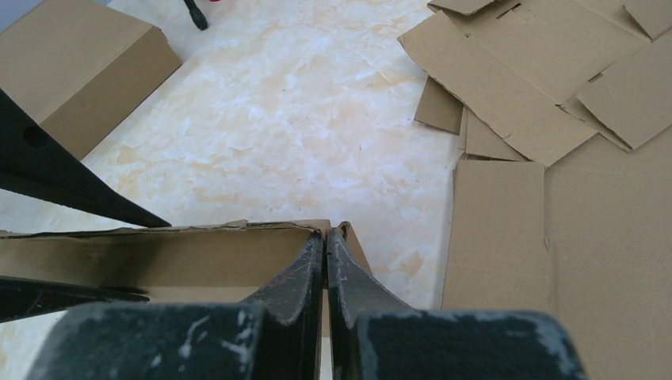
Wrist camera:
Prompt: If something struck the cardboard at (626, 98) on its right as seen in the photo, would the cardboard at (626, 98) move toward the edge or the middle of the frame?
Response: The middle.

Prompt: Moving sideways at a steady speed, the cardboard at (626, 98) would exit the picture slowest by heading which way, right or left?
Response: Left.

